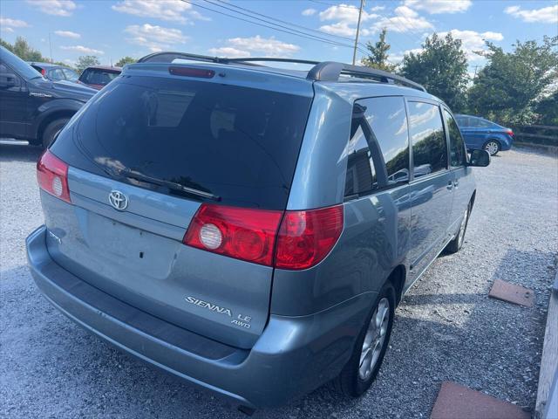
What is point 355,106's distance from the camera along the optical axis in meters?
2.20

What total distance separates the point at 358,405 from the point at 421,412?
14.7 inches

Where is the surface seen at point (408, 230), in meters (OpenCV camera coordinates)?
(0.83, 0.14, 2.78)

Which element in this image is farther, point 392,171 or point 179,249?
point 392,171

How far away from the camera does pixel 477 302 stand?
13.5 feet

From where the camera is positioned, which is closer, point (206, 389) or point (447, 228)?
point (206, 389)

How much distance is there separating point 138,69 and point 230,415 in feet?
6.66

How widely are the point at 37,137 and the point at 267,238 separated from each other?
756 centimetres

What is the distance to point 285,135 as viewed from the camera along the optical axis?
189 centimetres

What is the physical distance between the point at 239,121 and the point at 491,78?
2960 cm

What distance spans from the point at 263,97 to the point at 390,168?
0.93 meters

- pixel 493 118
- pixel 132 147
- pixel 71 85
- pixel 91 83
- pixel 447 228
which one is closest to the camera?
pixel 132 147

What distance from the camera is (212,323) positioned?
1.89m

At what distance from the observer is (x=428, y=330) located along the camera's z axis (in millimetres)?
3520

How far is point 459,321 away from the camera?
147 inches

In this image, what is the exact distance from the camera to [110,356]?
278 centimetres

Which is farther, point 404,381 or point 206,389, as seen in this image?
point 404,381

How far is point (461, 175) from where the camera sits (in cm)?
440

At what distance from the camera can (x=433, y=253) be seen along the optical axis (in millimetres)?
3879

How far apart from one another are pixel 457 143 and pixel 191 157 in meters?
3.34

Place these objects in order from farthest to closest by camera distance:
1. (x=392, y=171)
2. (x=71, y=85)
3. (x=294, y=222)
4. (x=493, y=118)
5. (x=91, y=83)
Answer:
(x=493, y=118) → (x=91, y=83) → (x=71, y=85) → (x=392, y=171) → (x=294, y=222)

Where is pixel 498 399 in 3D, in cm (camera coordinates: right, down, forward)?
(138, 119, 273)

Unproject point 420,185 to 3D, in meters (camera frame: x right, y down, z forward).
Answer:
(0.98, -0.17, 3.00)
